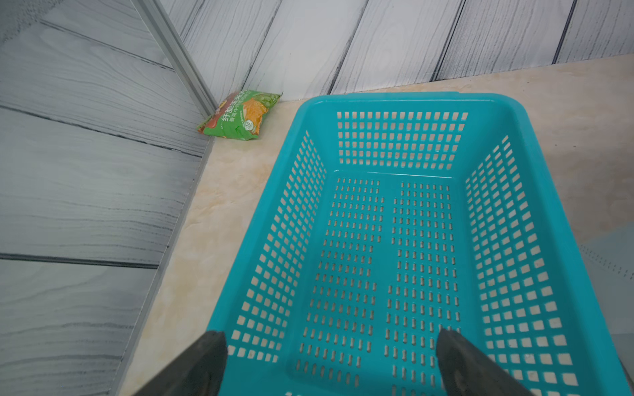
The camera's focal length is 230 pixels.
Quick one: depth of the spot at pixel (502, 252) (centimeters)?

20.7 centimetres.

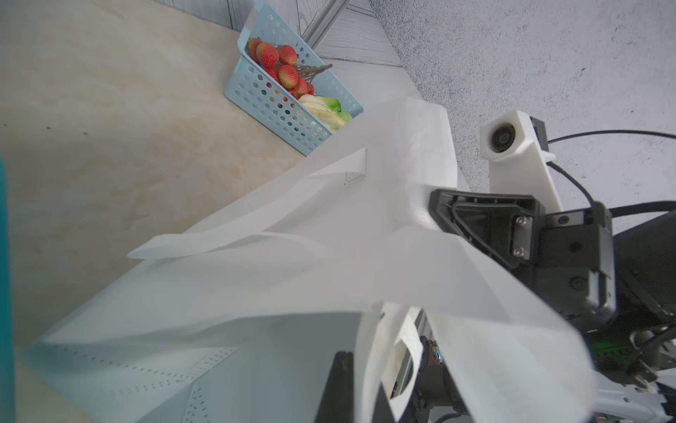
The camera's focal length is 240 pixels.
Quick one: depth of the spot at pixel (526, 271) (centimeters)?

14.4 centimetres.

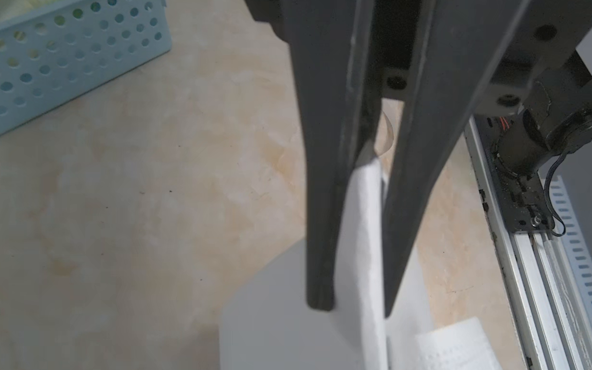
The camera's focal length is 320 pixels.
Quick one: depth of the spot at pixel (231, 222) (centimeters)?

32.4 centimetres.

